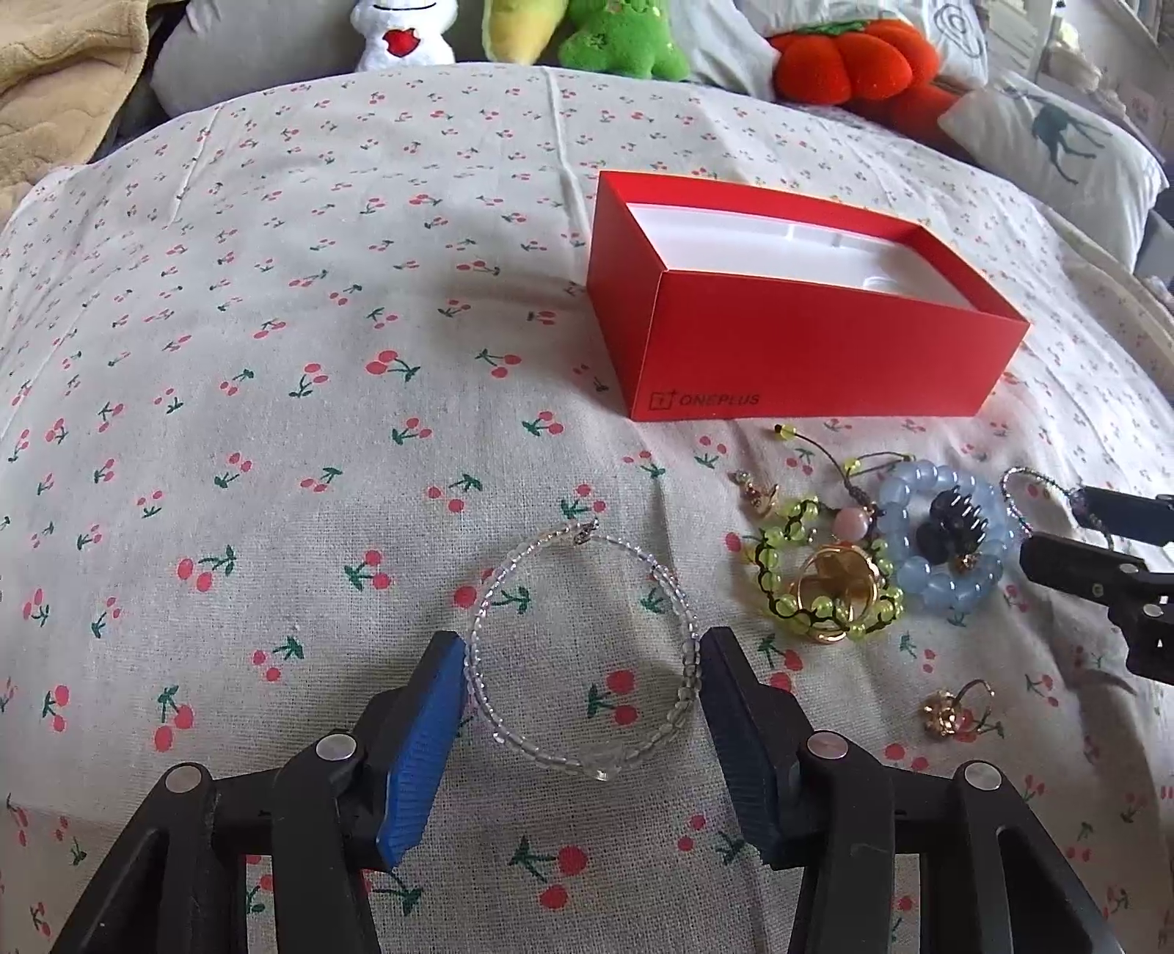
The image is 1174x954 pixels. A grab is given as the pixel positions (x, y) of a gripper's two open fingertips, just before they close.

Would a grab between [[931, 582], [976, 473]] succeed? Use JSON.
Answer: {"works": false, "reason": "slips"}

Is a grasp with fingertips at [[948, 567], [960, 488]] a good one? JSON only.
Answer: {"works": false, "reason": "slips"}

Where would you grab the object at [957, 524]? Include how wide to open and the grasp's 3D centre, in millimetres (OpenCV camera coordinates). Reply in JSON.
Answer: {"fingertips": [[889, 484], [1012, 558]], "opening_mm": 60, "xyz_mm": [130, 10, 161]}

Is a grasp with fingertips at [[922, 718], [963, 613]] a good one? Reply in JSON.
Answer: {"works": false, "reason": "misses"}

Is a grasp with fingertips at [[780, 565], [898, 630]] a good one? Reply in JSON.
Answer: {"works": false, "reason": "slips"}

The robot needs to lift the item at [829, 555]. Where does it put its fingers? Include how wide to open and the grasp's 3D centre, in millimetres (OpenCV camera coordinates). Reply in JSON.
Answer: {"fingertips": [[841, 533], [850, 674]], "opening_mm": 45, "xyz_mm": [72, 29, 138]}

